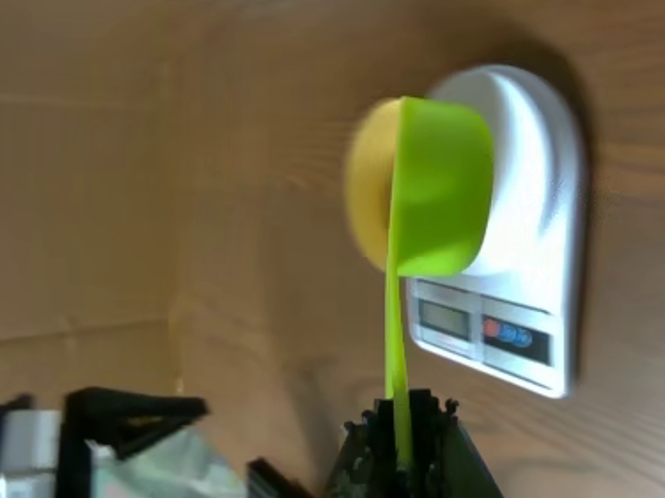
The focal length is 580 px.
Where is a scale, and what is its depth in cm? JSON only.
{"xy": [492, 316], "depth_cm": 41.8}
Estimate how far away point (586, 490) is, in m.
0.389
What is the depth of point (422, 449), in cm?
8.4
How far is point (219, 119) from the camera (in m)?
0.849
